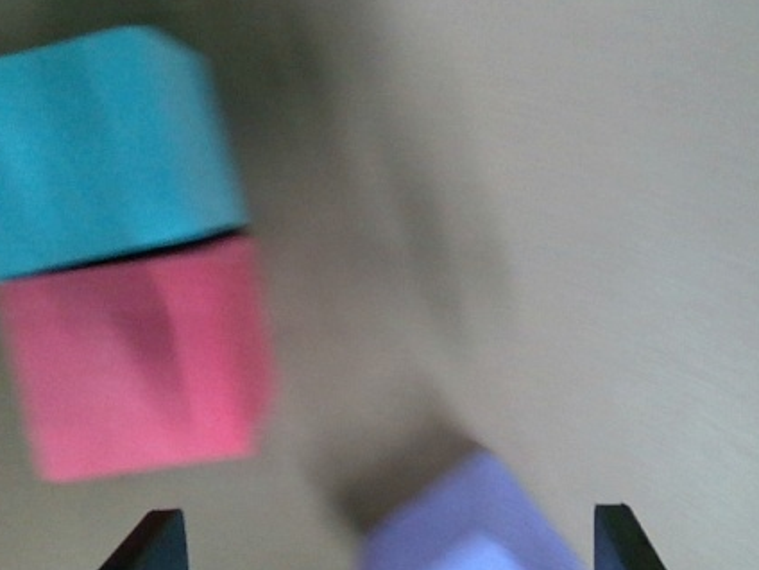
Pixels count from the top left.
would 0.083 m of forward travel leave the gripper short of the pink block at column 140, row 355
No
Is the pink block at column 140, row 355 leftward or rightward of the gripper?
left
to reach the light blue block at column 81, row 153 the gripper should move how much each direction in its frame
In meters, please.
left by 0.086 / up by 0.087 / forward by 0.035
How big a vertical shift, in the gripper's frame, aims the gripper at the pink block at column 140, row 355 in meters?
up by 0.031
